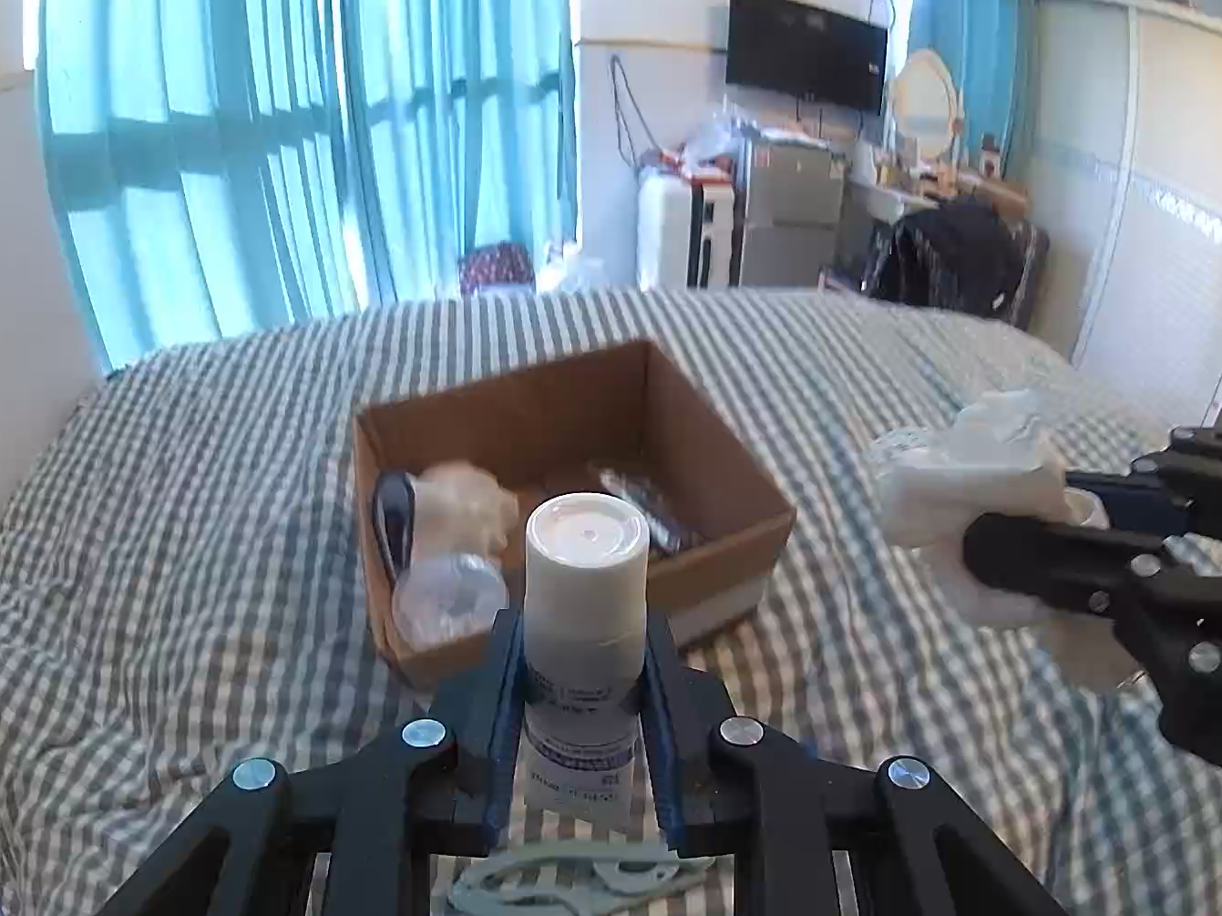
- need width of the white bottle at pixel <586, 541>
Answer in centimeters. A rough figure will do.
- Approx. 2 cm
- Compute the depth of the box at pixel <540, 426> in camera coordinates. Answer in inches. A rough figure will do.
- Approx. 16 in
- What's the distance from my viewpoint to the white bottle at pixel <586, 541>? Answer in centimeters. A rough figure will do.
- Approx. 9 cm
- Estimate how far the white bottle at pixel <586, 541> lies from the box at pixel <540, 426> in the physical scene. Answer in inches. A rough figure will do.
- Approx. 13 in
